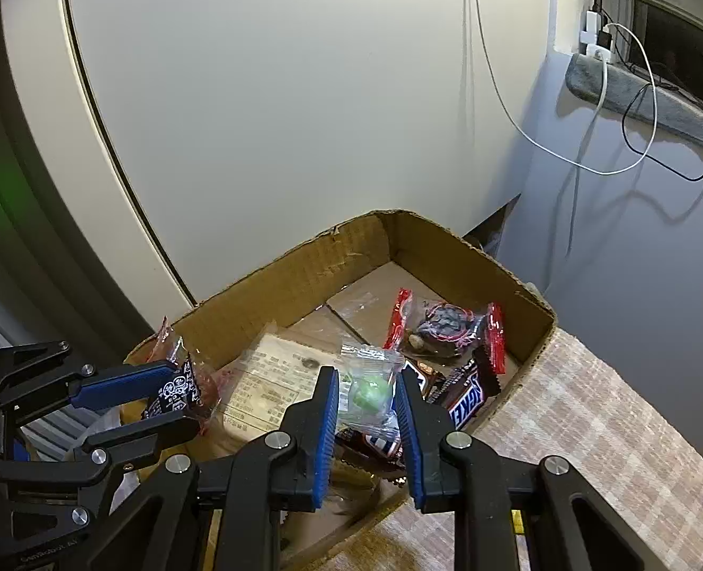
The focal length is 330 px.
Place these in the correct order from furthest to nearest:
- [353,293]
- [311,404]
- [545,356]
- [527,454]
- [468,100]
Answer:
1. [468,100]
2. [353,293]
3. [545,356]
4. [527,454]
5. [311,404]

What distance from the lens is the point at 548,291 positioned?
0.675 metres

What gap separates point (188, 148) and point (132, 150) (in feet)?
0.130

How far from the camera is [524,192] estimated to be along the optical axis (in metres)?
0.607

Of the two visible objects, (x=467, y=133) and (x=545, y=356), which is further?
(x=467, y=133)

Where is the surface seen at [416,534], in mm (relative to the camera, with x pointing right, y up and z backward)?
(38, -151, -153)

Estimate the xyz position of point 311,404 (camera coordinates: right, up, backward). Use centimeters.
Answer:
(-1.2, -3.6, -9.5)

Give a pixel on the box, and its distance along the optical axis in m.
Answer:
(309,274), 0.256 m

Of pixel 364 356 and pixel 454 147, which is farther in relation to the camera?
pixel 454 147

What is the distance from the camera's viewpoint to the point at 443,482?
0.066 metres

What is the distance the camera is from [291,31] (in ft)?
0.573

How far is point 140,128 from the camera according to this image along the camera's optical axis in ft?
0.497

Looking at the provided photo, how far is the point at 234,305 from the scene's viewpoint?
22.5 cm

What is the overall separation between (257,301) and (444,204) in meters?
0.304

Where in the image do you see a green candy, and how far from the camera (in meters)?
[368, 393], 0.121 meters

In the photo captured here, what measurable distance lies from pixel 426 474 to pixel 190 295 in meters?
0.237

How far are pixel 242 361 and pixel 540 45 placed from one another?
0.607 metres

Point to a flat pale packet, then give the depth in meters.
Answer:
(266, 380), 0.196 meters

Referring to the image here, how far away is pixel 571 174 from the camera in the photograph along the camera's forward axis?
1.617ft

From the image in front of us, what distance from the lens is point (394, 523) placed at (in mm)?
160

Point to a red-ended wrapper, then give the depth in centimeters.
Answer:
(441, 327), 21.6 centimeters
